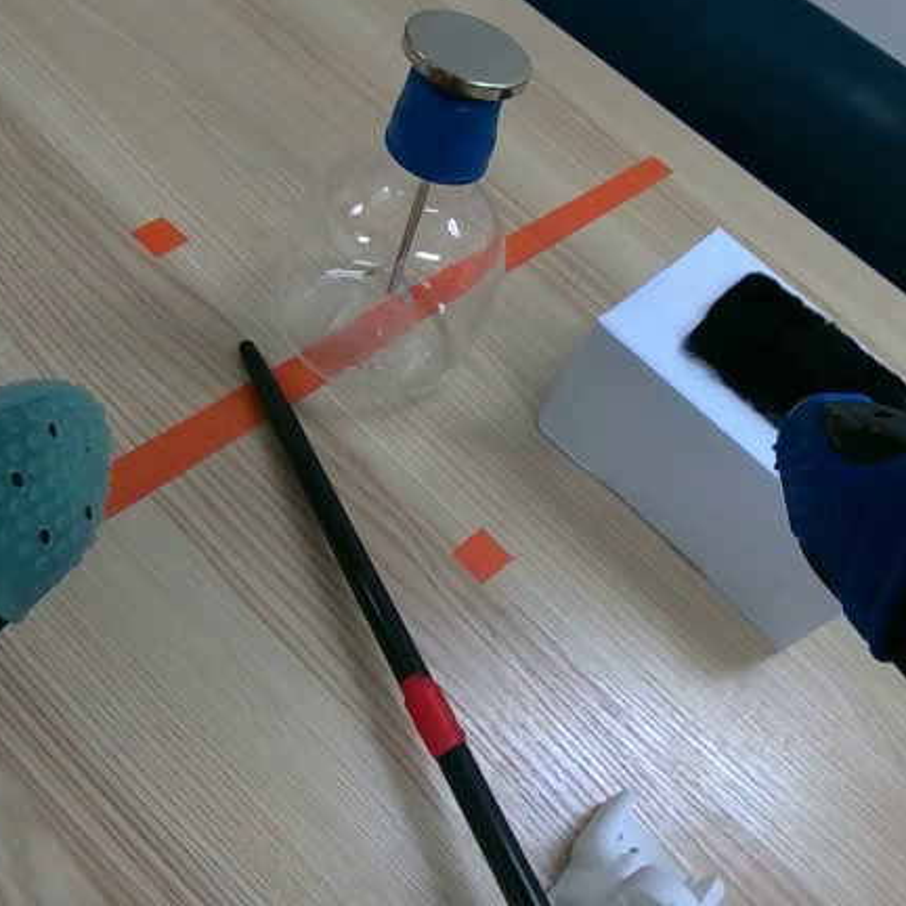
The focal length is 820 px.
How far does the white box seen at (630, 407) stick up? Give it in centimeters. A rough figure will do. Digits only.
8

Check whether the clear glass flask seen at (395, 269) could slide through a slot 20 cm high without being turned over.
Yes.

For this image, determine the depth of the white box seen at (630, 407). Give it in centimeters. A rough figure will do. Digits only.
36

